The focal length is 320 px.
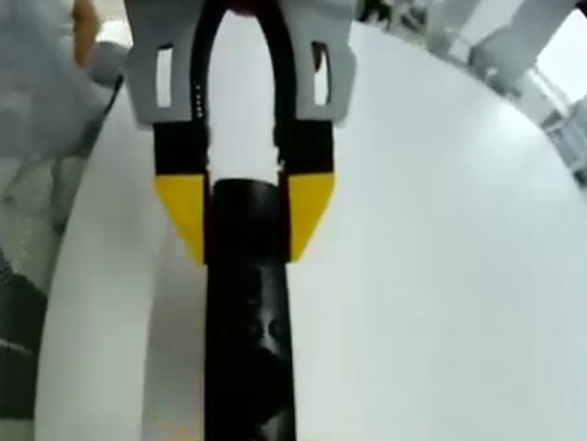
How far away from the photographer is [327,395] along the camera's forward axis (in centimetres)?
20.2

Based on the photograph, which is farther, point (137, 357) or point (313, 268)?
point (313, 268)

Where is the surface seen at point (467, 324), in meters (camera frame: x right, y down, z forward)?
(0.180, 0.094, 0.278)

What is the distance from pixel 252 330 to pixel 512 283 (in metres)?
0.37

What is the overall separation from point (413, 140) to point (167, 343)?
1.243 feet

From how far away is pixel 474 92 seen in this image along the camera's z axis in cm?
65.8

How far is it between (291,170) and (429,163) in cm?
30.5

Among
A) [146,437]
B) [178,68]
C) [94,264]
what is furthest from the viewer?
[94,264]

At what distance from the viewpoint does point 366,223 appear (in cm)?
29.4

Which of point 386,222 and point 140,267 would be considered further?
point 386,222

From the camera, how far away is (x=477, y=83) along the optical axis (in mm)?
728

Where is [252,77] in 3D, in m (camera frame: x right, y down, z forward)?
(-0.045, -0.181, 0.369)

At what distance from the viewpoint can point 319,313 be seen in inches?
9.15

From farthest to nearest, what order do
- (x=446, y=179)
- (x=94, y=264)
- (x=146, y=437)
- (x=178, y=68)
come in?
(x=446, y=179) → (x=94, y=264) → (x=146, y=437) → (x=178, y=68)

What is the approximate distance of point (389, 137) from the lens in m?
0.39

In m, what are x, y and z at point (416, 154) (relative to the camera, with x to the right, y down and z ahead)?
(0.159, -0.090, 0.387)

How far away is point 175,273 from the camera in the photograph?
0.21m

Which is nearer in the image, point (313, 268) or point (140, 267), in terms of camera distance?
point (140, 267)

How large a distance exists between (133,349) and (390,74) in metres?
0.55

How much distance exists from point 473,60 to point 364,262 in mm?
2376

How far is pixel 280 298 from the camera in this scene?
0.464ft

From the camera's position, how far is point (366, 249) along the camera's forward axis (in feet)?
0.91

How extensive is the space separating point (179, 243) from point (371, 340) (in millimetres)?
166
